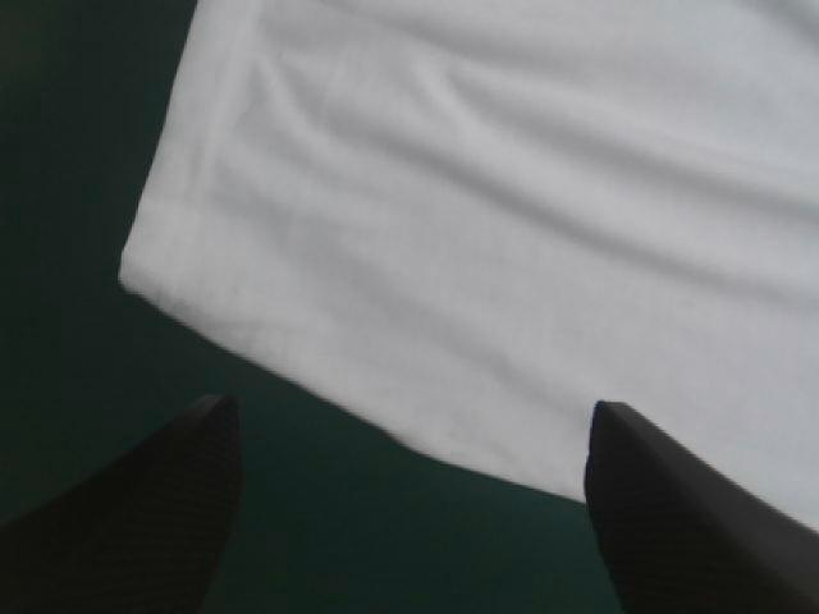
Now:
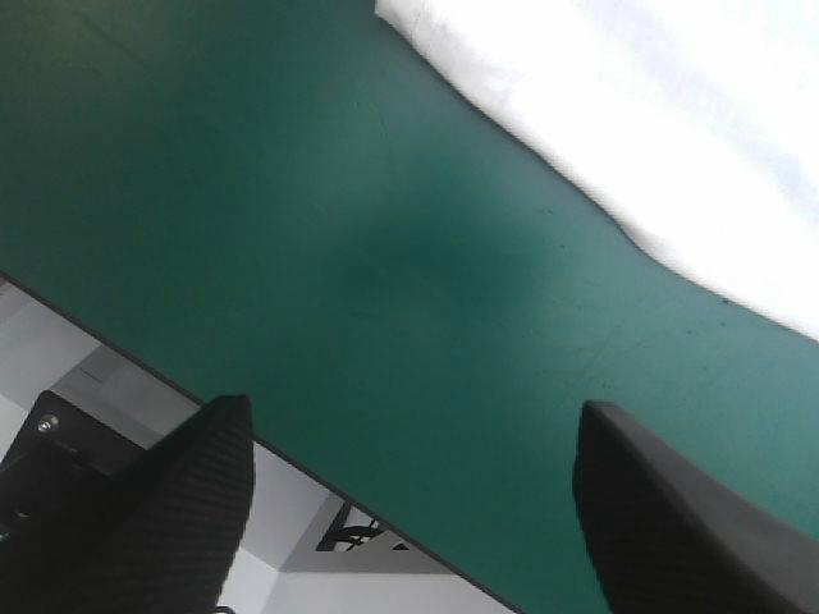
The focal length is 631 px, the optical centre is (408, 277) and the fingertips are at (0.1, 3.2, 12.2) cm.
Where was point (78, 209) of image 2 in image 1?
out of view
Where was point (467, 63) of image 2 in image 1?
[210, 323]
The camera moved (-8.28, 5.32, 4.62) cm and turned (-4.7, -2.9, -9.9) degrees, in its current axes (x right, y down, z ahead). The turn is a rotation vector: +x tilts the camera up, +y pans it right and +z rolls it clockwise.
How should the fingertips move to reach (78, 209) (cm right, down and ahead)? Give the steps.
Same point in image 1: out of view, so can't triangulate
Estimated depth ~ 22.5 cm
Right of the camera ~ -11.6 cm
Down from the camera ~ -2.4 cm
From the fingertips = (right, down, depth) - fingertips = (-11.6, -2.4, 22.5) - (0.1, 3.2, 12.2) = (-11.7, -5.6, 10.3) cm
If I closed now, would that point be between the fingertips? no
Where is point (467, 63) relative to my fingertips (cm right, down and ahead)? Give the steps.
Same point in image 1: (210, 323)
Lens distortion: small
Without the rotation = (210, 323) rotated by (4.7, 2.9, 9.9) degrees = (244, 240)
Parallax in x = 244 - 467 = -223 px
Pixels from centre = 244 - 408 = -164 px
Depth = (focal length * move right - pixels from centre * move ahead) / parallax = (631 * (-8.28) - (-164) * 4.62) / (-223) = (-5224.68 - (-757.68)) / (-223) = -4467 / (-223) = 20.0 cm
Right of the camera = (x - centre x) * depth / focal length = (467 - 408) * 20.0 / 631 = 1.9 cm
Down from the camera = (y - centre y) * depth / focal length = (63 - 277) * 20.0 / 631 = -6.8 cm
From the fingertips = (right, down, depth) - fingertips = (1.9, -6.8, 20.0) - (0.1, 3.2, 12.2) = (1.8, -10.0, 7.8) cm
If I closed now, would that point be between the fingertips? no
